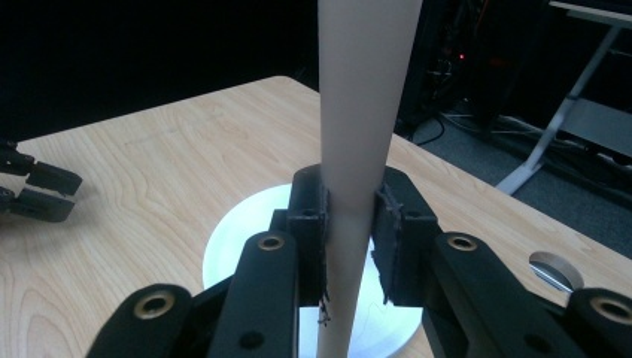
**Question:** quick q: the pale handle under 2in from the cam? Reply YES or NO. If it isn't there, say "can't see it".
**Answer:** NO

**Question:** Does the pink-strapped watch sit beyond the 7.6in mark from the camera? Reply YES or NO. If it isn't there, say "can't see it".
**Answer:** can't see it

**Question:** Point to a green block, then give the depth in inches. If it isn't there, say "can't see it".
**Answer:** can't see it

